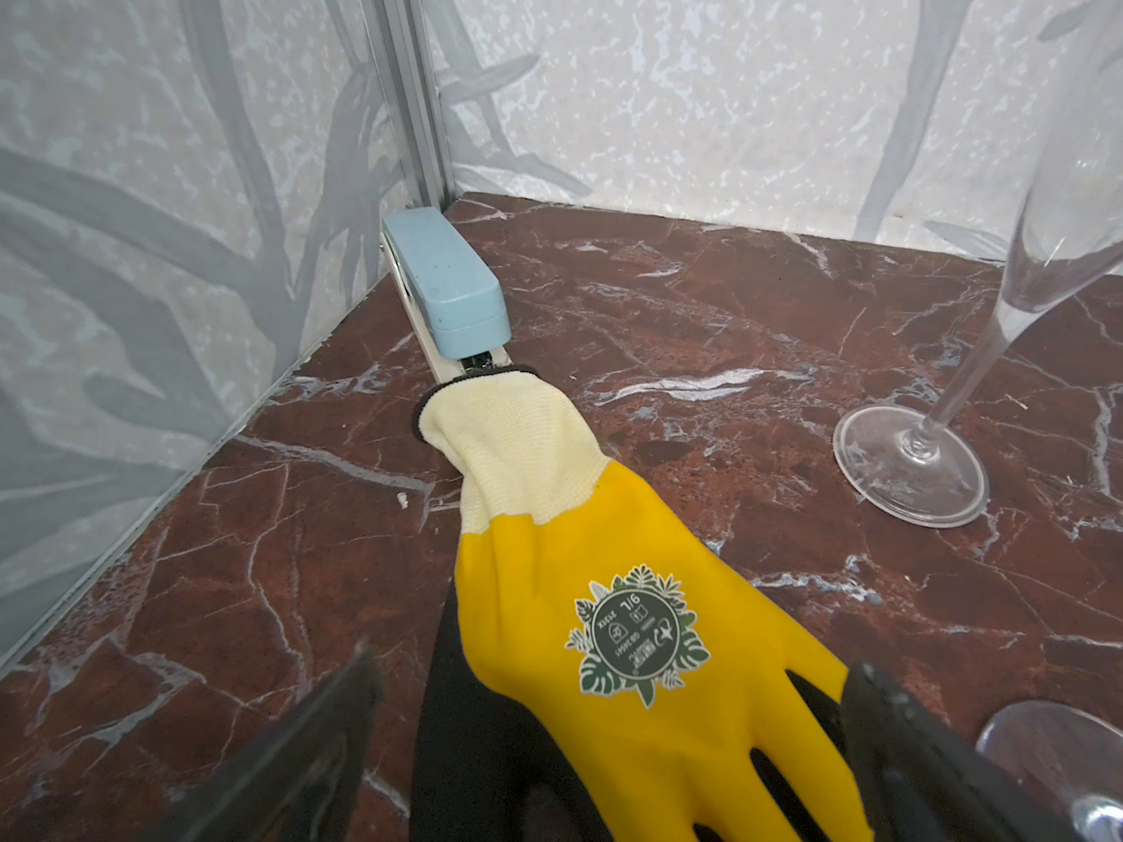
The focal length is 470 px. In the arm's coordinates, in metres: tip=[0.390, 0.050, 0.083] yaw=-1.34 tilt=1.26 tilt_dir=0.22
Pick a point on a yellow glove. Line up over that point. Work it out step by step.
Yellow glove: at (612, 626)
Spot straight below the gripper: (603, 744)
Gap right in the picture ≈ 0.003 m
Gap up in the picture ≈ 0.031 m
Picture right, in the arm's axes = (cos(yaw), sin(yaw)) = (cos(-1.34), sin(-1.34)) = (0.229, -0.973)
Picture up, in the arm's axes = (-sin(yaw), cos(yaw)) = (0.973, 0.229)
Move = gap right × picture right + gap up × picture up = 0.003 × (0.229, -0.973) + 0.031 × (0.973, 0.229) = (0.031, 0.004) m
Goal = tip + move = (0.390, 0.050) + (0.031, 0.004) = (0.421, 0.054) m
Length of the move = √(0.031² + 0.004²) = 0.031 m
Lined up to begin with (within 0.02 m)? 0.031 ≥ 0.02, so no
